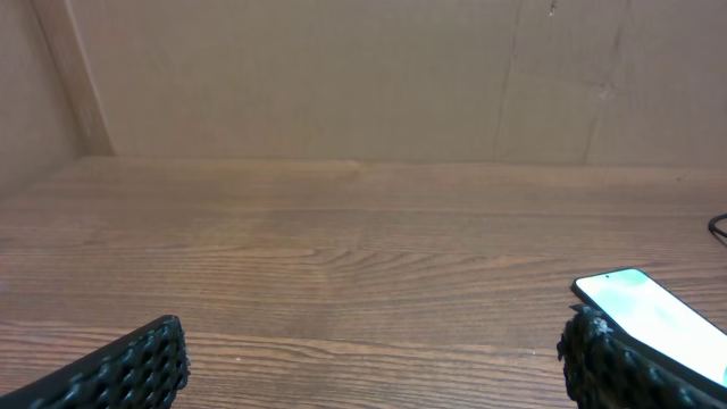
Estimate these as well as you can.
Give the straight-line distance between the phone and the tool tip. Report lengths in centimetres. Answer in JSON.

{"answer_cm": 32.7}

